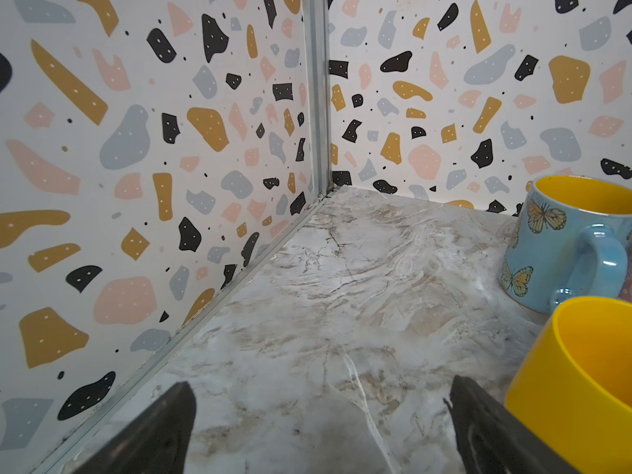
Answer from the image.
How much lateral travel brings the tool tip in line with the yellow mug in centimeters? 13.4 cm to the right
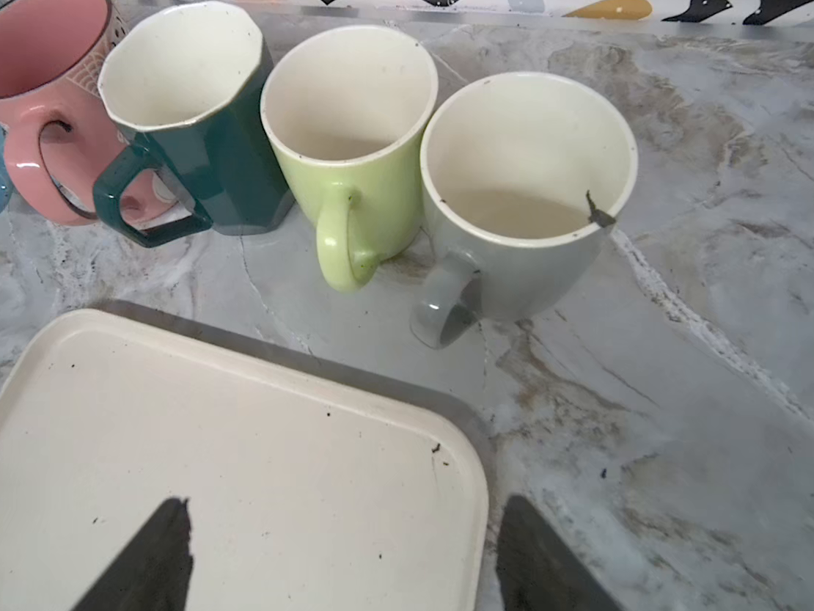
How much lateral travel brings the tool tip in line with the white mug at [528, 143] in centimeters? 8.8 cm to the right
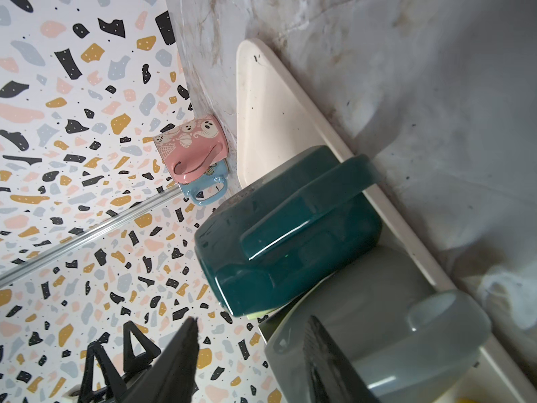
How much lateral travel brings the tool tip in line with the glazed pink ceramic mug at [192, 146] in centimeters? 9.9 cm to the left
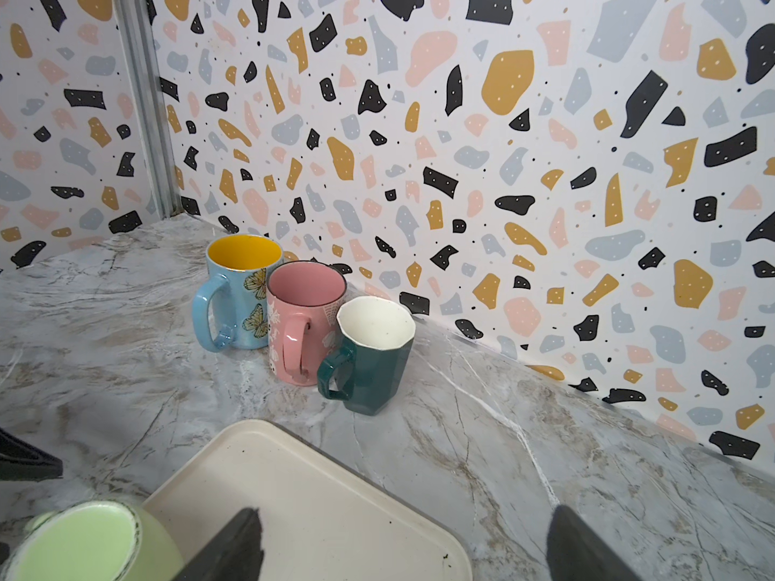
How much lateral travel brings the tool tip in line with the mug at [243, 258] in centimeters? 20.2 cm to the left
